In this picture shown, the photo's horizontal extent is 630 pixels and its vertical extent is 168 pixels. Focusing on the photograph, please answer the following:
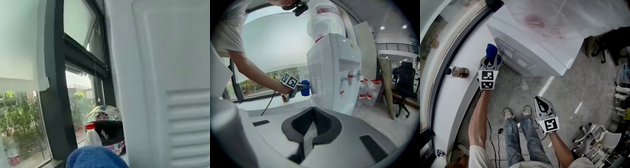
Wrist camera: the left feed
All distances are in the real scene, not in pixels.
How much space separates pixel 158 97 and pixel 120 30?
7.6cm

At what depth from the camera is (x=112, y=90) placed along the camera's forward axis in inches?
54.61

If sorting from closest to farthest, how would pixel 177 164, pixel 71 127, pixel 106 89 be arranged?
pixel 177 164
pixel 71 127
pixel 106 89

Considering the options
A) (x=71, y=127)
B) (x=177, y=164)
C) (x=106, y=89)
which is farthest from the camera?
(x=106, y=89)

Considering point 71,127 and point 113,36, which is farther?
point 71,127

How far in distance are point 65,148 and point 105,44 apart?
127.9cm

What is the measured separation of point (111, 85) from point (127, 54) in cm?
128.1

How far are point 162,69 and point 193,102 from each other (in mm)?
43

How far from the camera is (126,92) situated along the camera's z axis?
11.6 cm

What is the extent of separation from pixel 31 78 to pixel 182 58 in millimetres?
597

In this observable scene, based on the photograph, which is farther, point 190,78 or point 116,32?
point 116,32

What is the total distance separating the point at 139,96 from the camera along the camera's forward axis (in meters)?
0.111

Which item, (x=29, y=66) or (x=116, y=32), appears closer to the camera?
(x=116, y=32)

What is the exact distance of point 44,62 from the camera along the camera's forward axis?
575 millimetres

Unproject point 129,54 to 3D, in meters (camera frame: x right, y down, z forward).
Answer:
(0.023, -0.028, 0.119)

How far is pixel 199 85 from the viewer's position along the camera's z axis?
96 mm

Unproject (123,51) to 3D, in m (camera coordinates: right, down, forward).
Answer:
(0.017, -0.032, 0.122)

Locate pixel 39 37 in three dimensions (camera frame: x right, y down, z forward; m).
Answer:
(-0.322, -0.245, 0.610)

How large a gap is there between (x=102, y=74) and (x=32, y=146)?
1008 millimetres

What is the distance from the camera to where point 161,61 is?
10.9 centimetres

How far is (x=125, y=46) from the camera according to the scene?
0.122m

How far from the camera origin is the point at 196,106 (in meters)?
0.094

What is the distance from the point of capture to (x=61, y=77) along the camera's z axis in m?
0.573
